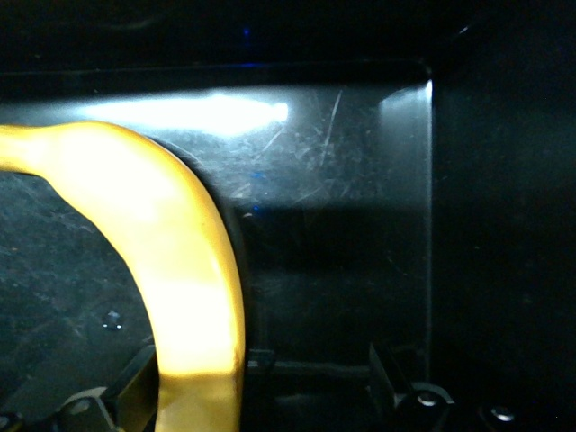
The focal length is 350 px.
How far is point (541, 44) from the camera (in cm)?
9.7
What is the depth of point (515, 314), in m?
0.115
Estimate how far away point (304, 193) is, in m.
0.155
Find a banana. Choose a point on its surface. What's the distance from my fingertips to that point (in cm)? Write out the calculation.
Where the fingertips would meet: at (268, 351), depth ~ 16.4 cm
Banana: at (127, 184), depth ~ 12.1 cm
Forward = object depth - fingertip depth = 12.1 - 16.4 = -4.3 cm
Right of the fingertips ~ -4.7 cm
Down from the fingertips ~ -7.5 cm
Total distance = sqrt(forward**2 + right**2 + down**2) = sqrt((-4.3)**2 + (-4.7)**2 + (-7.5)**2) = 9.8 cm
